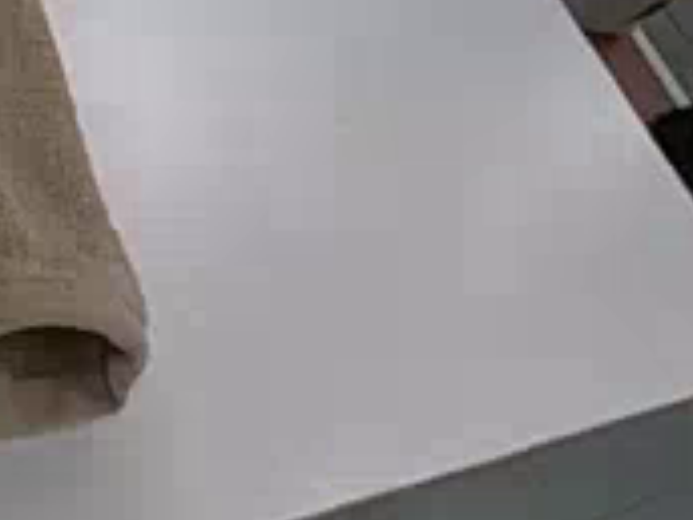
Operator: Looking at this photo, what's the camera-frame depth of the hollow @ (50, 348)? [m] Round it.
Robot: Roughly 0.23 m.
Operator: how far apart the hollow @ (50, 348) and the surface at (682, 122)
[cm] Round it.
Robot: Just about 289 cm.
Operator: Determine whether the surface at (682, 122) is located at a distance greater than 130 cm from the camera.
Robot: yes
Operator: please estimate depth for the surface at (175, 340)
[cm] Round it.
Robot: Roughly 27 cm from the viewpoint.
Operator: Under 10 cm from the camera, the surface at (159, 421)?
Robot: no
